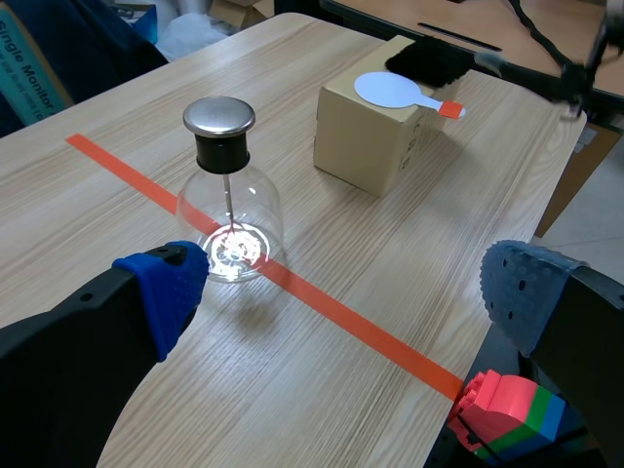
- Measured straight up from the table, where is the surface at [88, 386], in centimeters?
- 22.8 centimeters
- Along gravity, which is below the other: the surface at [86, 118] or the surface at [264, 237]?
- The surface at [86, 118]
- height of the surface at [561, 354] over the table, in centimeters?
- 22.6 centimeters
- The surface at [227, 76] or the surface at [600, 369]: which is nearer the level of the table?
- The surface at [227, 76]
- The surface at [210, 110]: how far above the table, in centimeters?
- 15.6 centimeters
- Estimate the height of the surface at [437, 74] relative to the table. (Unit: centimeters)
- 11.1 centimeters
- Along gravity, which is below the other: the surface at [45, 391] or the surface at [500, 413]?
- The surface at [500, 413]
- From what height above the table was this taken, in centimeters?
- 30.6 centimeters
